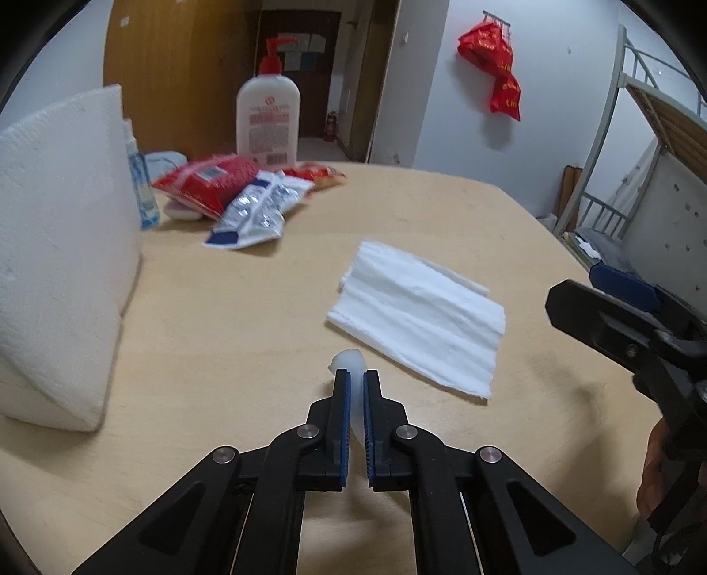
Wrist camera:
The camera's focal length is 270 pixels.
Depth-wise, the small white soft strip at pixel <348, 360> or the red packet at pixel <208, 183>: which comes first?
the small white soft strip
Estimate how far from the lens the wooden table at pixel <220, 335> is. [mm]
157 millimetres
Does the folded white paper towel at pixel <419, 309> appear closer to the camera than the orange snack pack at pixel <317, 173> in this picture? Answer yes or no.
yes
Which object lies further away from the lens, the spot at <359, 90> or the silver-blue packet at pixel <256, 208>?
the spot at <359, 90>
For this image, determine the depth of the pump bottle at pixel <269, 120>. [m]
0.264 metres
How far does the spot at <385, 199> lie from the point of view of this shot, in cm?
32.2 centimetres
